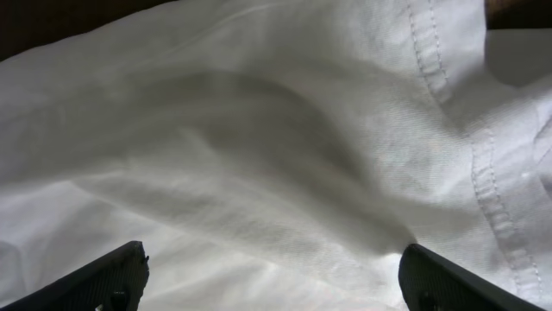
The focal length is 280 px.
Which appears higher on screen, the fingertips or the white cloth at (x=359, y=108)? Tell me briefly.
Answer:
The white cloth at (x=359, y=108) is higher in the picture.
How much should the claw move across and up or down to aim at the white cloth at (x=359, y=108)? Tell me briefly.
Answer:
Move 3.5 cm right and 4.1 cm up to align with the white cloth at (x=359, y=108).
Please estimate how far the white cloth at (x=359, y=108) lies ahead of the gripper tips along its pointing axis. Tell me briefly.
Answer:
3.9 cm or so.
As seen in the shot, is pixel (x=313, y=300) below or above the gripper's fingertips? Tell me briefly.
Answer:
Pixel (x=313, y=300) appears below the gripper's fingertips in the shot.
